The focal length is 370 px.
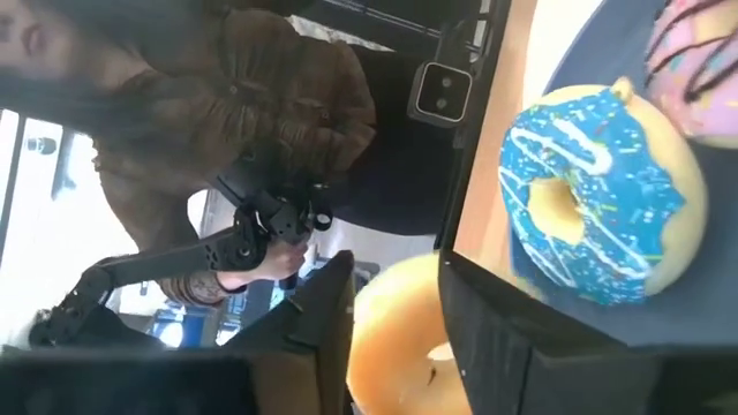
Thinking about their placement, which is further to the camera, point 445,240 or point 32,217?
point 32,217

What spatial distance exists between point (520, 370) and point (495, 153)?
0.239 metres

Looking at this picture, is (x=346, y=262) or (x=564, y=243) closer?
(x=346, y=262)

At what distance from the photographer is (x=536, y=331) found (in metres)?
0.061

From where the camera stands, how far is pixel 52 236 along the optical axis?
258.6 cm

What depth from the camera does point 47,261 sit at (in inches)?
101.46

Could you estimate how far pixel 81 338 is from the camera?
453 mm

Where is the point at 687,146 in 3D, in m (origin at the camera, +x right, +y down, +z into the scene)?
(0.093, -0.017, 0.107)

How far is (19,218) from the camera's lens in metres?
2.518

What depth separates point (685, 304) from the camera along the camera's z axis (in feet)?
0.400

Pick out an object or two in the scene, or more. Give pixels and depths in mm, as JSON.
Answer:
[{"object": "blue-iced donut", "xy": [600, 208], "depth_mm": 117}]

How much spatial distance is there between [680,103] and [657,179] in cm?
2.4

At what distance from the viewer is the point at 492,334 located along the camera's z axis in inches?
2.94

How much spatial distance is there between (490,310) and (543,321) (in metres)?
0.012

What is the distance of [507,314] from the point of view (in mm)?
68

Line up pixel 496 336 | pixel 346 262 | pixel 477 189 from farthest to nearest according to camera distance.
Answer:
pixel 477 189, pixel 346 262, pixel 496 336

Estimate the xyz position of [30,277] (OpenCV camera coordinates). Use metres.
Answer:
(-2.305, 0.480, 2.544)

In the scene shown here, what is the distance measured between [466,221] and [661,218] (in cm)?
19.8
